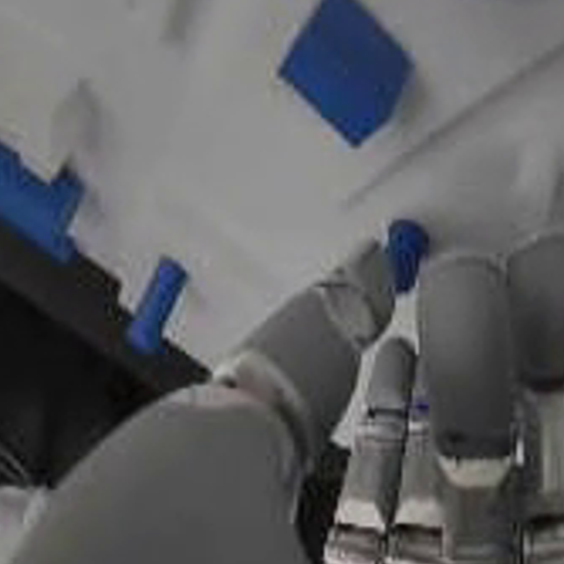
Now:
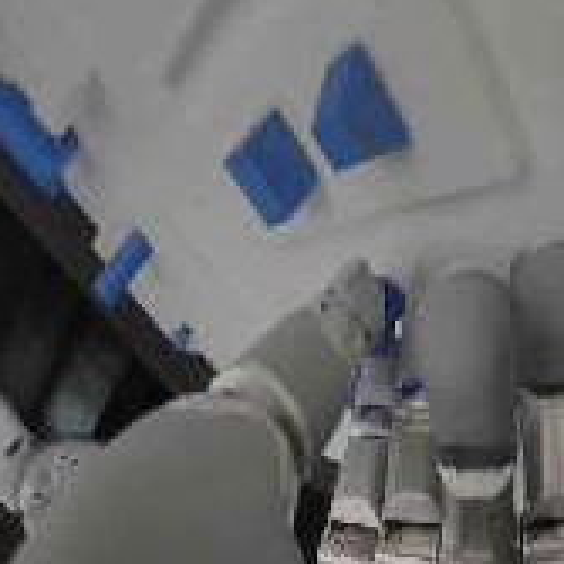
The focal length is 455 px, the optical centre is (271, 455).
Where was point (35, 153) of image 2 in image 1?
[35, 212]
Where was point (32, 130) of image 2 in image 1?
[24, 183]
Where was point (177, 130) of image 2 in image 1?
[194, 99]
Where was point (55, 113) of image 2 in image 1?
[45, 149]
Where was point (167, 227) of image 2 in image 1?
[199, 239]
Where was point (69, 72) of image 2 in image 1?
[50, 89]
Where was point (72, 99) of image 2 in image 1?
[61, 123]
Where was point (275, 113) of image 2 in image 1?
out of view
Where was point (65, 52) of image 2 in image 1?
[42, 64]
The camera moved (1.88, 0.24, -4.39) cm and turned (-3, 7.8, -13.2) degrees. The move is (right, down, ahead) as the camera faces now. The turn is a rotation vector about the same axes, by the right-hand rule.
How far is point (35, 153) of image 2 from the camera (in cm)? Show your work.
Match in image 1: (35, 212)
Lens distortion: too large to triangulate
Estimated depth ≈ 22.1 cm
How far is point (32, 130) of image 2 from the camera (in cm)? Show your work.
Match in image 1: (24, 183)
Lens distortion: too large to triangulate
Estimated depth ≈ 21.4 cm
